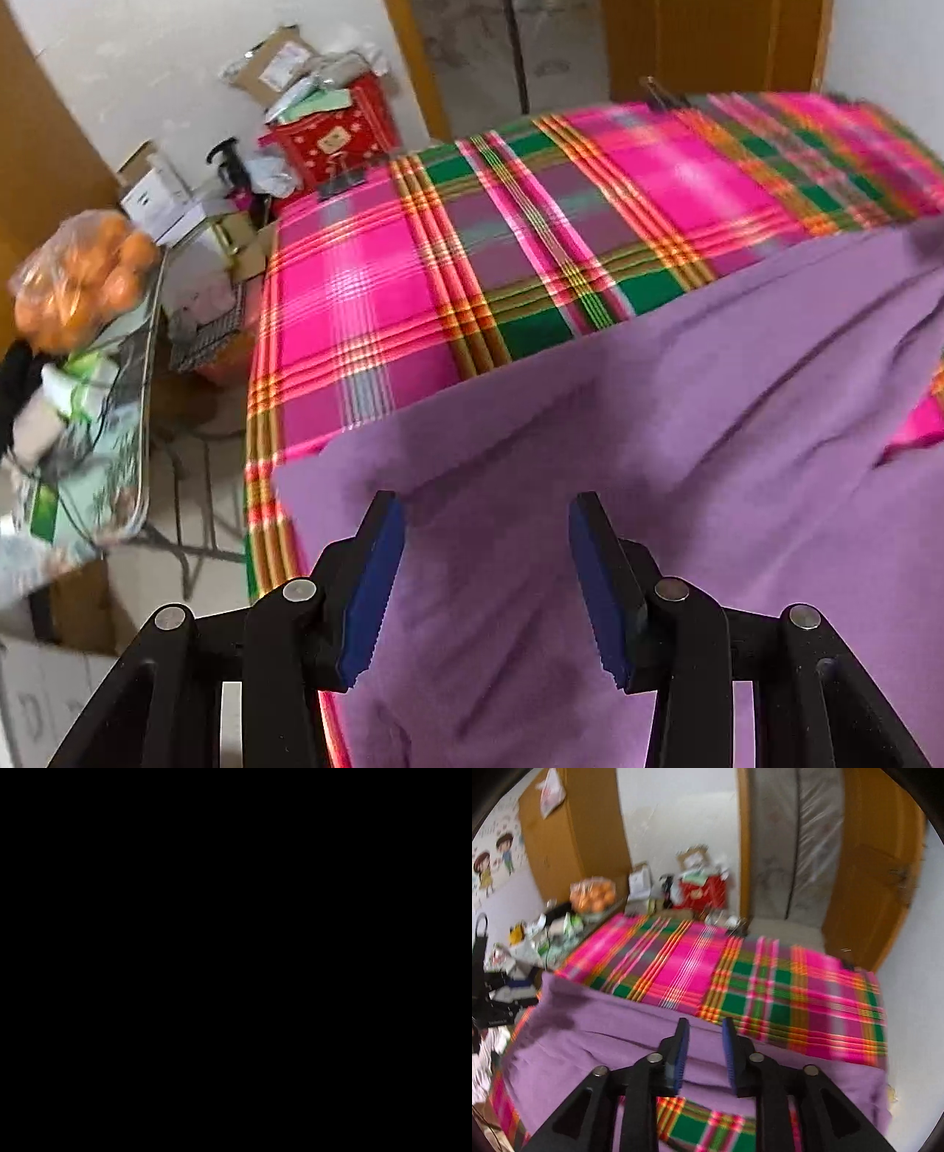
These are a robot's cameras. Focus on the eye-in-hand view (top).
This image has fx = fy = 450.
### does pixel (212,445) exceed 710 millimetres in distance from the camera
yes

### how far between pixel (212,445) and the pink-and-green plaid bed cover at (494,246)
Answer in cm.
117.0 centimetres

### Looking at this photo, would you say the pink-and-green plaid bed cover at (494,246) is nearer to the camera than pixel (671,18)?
yes

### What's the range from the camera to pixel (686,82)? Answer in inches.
42.5 inches

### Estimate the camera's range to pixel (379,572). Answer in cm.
9.1 centimetres

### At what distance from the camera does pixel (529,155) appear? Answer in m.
0.347 metres

